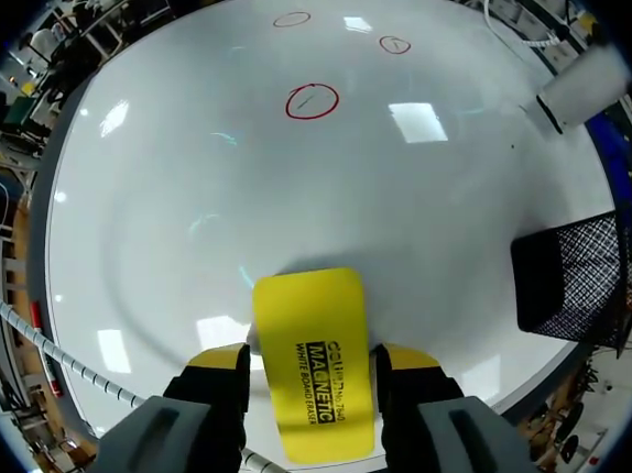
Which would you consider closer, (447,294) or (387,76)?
(447,294)

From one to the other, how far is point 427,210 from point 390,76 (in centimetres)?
12.0

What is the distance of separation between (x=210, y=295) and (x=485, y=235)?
18.1cm

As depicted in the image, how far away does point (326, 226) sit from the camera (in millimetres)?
131

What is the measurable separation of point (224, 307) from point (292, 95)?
0.153 m

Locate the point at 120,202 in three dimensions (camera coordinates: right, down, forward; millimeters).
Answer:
(-159, -30, 139)

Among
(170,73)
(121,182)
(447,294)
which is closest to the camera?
(447,294)

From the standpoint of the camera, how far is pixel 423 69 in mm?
156

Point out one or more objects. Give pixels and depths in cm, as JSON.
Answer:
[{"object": "eraser", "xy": [309, 329], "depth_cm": 8.5}]

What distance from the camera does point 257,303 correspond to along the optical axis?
88mm

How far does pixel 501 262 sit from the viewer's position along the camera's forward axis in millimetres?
124

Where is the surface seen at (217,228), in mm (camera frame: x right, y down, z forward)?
(-60, -5, 132)

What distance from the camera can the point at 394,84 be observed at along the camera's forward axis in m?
0.151

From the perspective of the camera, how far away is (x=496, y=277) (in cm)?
12.2

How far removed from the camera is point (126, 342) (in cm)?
11.9

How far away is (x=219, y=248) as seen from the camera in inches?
5.12

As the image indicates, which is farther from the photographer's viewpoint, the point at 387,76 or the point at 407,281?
the point at 387,76
